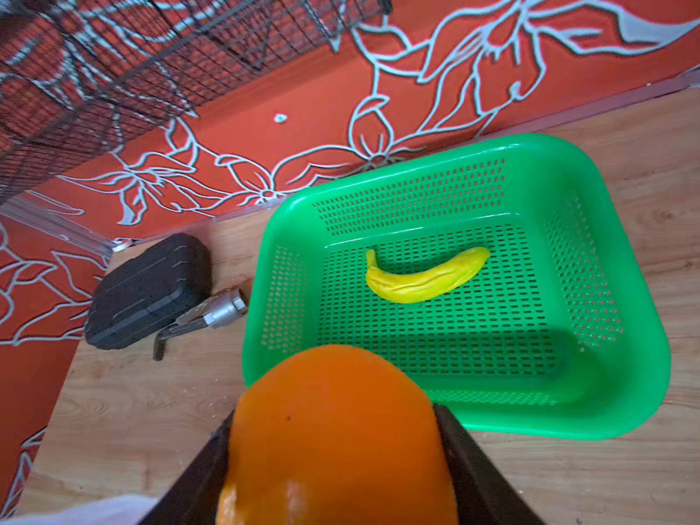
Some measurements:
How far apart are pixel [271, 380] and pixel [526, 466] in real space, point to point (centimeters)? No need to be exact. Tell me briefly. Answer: The vector from pixel [271, 380] to pixel [526, 466] has a length of 32 cm.
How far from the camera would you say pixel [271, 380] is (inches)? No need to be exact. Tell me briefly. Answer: From the lens, pixel [271, 380] is about 3 in away.
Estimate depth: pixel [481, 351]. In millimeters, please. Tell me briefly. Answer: The camera sees pixel [481, 351] at a depth of 342 mm.
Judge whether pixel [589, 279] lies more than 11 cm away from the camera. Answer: Yes.
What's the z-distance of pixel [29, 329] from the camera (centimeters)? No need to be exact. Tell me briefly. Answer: From the lens, pixel [29, 329] is about 61 cm away.
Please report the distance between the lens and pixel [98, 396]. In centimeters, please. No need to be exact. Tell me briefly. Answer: The distance between the lens and pixel [98, 396] is 58 cm.
